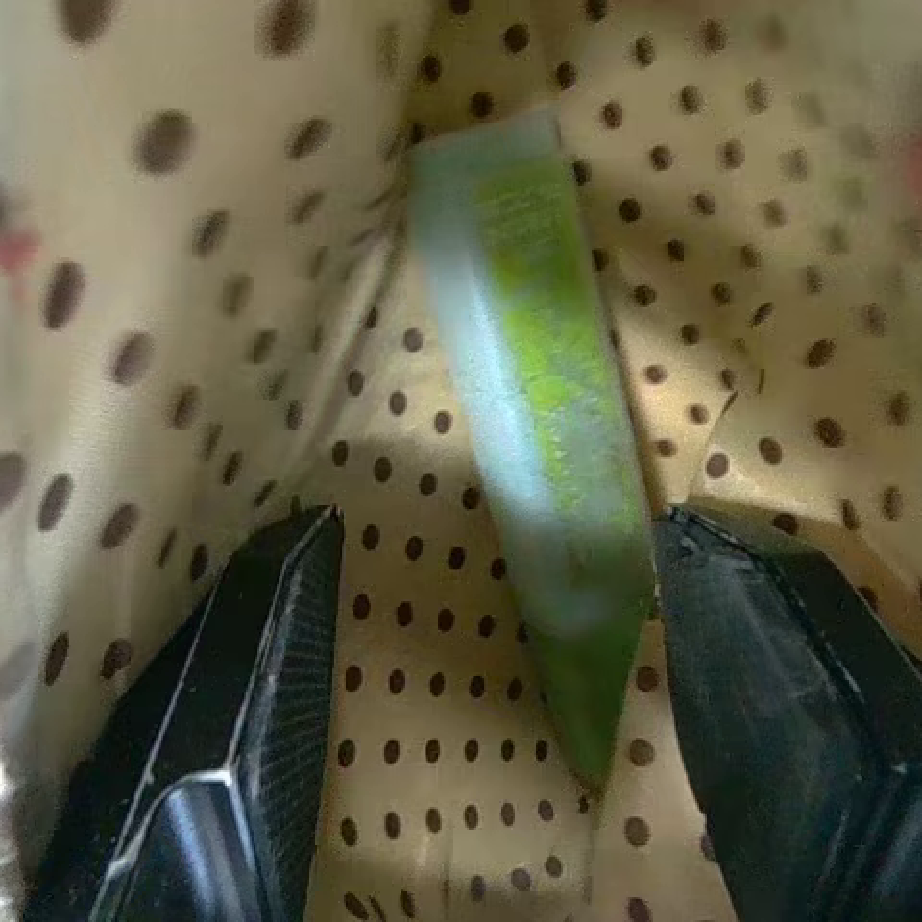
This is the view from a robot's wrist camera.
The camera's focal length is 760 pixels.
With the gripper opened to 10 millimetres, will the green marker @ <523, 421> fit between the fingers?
No.
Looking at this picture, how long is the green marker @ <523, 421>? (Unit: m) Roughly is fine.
Approximately 0.08 metres.
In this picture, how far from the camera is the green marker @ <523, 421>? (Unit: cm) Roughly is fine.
Approximately 10 centimetres.
